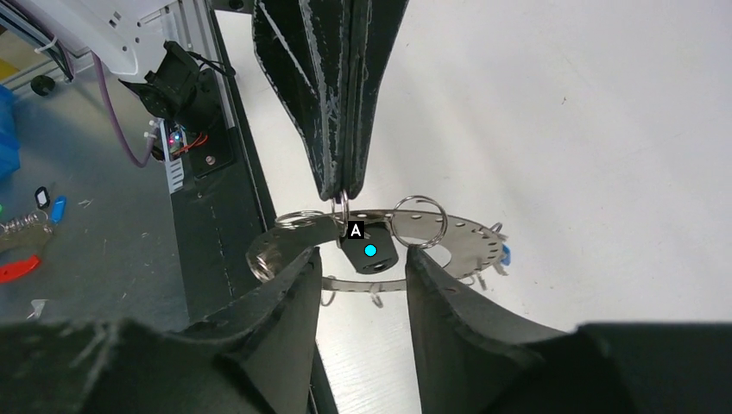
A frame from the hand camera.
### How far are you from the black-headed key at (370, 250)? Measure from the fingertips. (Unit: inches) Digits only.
0.4

